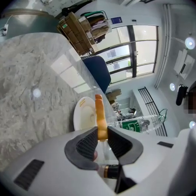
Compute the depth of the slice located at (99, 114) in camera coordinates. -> 0.12 m.
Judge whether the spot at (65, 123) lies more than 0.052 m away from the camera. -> Yes.
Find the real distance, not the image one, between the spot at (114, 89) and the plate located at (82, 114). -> 4.18 m.
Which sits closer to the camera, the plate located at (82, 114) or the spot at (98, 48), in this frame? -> The plate located at (82, 114).
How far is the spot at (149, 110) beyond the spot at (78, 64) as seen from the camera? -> 2.82 m.
